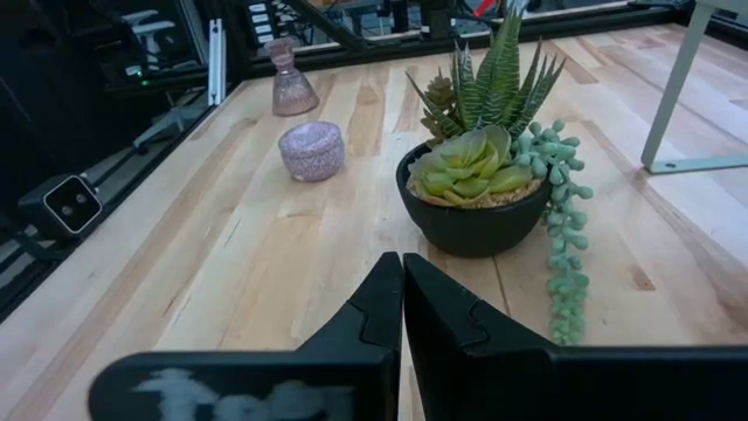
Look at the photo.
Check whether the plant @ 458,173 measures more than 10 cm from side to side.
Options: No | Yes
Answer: No
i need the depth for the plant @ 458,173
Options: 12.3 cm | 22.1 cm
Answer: 22.1 cm
